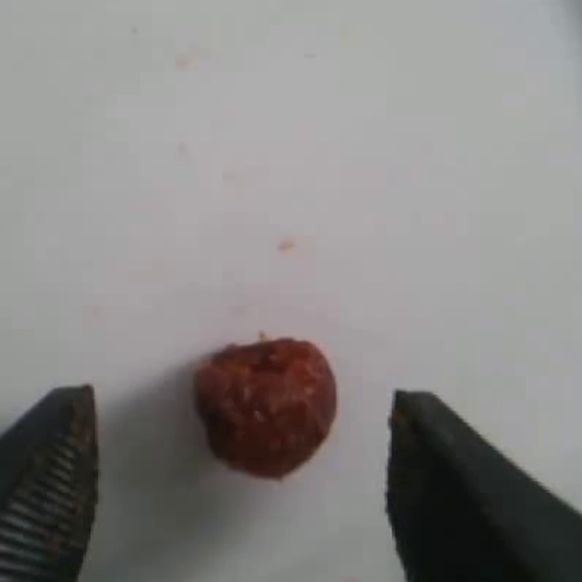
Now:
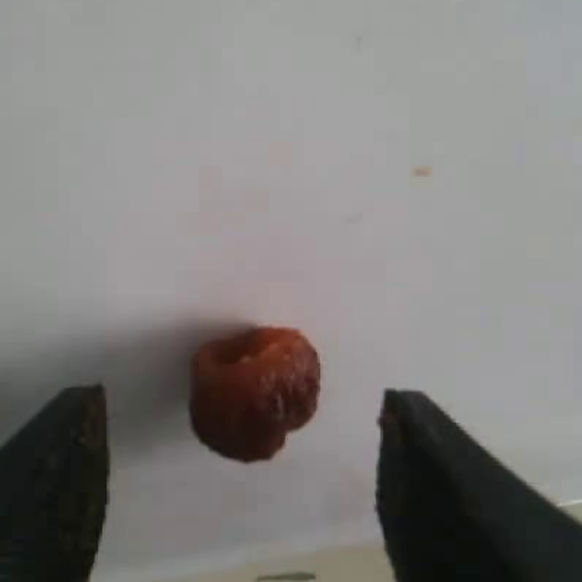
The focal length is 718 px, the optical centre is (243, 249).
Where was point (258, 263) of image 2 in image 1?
[168, 376]
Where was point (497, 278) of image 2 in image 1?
[403, 322]
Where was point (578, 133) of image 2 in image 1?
[412, 170]
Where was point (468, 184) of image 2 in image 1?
[334, 244]
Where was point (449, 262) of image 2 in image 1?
[350, 321]
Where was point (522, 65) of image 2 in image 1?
[334, 129]
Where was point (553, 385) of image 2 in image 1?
[513, 415]
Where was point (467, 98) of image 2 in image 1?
[298, 171]
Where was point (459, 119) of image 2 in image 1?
[299, 190]
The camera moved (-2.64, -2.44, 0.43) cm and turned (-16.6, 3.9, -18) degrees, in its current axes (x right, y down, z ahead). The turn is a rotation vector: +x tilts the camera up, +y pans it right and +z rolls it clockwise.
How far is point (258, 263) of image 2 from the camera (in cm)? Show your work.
Same point in image 1: (168, 376)
Lens distortion: small
Corrected for the turn = (168, 376) rotated by (16.6, -3.9, 18) degrees = (116, 132)
Shift in x = 116 - 258 = -142 px
Pixels from centre = 116 - 243 = -127 px
Depth = (focal length · move right - pixels from centre · move ahead) / shift = (718 · (-2.64) - (-127) · 0.43) / (-142) = (-1895.52 - (-54.61)) / (-142) = -1840.91 / (-142) = 13.0 cm
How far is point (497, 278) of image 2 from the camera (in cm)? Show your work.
Same point in image 1: (403, 322)
Lens distortion: small
Corrected for the turn = (403, 322) rotated by (16.6, -3.9, 18) degrees = (356, 154)
Shift in x = 356 - 497 = -141 px
Pixels from centre = 356 - 243 = 113 px
Depth = (focal length · move right - pixels from centre · move ahead) / shift = (718 · (-2.64) - 113 · 0.43) / (-141) = (-1895.52 - 48.59) / (-141) = -1944.11 / (-141) = 13.8 cm
